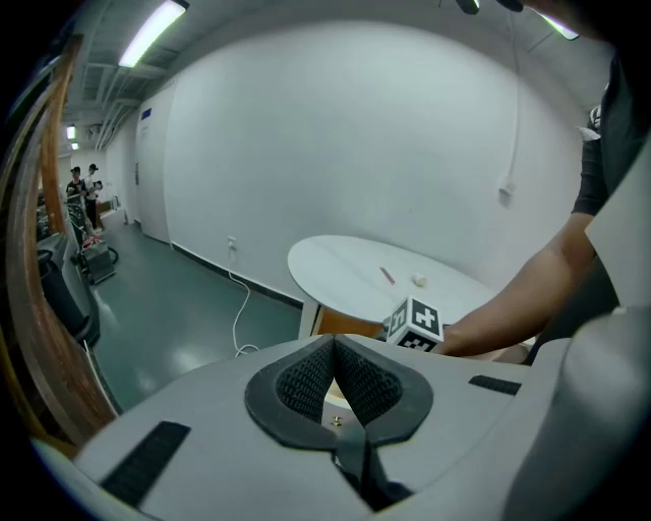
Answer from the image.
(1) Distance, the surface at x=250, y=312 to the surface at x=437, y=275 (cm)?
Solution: 132.1 centimetres.
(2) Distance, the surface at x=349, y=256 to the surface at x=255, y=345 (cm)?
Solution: 90.2 centimetres.
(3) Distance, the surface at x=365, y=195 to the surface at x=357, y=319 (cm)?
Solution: 69.8 centimetres.
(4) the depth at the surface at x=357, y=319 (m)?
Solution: 0.338 metres.
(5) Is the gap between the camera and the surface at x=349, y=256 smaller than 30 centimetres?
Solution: No.
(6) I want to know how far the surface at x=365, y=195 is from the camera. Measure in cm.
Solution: 81.0 centimetres.
